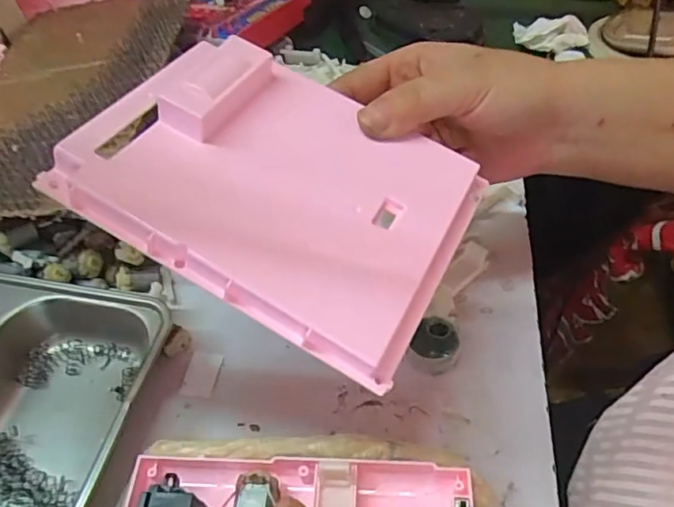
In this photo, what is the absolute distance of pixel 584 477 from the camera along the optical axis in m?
0.328

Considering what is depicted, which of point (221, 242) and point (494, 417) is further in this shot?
point (494, 417)

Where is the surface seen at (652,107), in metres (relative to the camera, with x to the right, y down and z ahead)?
(0.166, -0.077, 0.297)

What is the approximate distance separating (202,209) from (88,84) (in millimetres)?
262

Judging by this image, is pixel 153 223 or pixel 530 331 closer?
pixel 153 223

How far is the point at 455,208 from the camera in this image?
252 millimetres

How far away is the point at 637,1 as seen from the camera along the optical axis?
0.567 metres

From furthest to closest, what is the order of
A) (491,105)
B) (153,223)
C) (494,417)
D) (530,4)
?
(530,4) → (494,417) → (491,105) → (153,223)

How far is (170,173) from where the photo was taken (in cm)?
22.8

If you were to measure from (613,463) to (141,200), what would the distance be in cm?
28.2

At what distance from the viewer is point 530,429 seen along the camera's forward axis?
318 mm

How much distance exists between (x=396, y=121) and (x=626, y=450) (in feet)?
0.722

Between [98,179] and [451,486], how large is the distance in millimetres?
207

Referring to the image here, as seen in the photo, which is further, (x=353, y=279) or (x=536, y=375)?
(x=536, y=375)

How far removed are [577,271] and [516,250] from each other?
0.578 metres

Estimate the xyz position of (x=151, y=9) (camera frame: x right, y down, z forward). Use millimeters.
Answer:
(-157, -206, 478)

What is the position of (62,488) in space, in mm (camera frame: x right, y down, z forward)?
(-150, 129, 310)

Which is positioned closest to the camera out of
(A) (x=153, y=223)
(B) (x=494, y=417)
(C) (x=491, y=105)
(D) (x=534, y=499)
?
(A) (x=153, y=223)

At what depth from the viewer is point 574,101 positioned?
0.286 meters

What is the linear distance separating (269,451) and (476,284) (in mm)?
181

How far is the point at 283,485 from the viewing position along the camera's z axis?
281 mm

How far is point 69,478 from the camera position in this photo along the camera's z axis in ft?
1.032

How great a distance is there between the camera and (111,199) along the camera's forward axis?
0.698ft
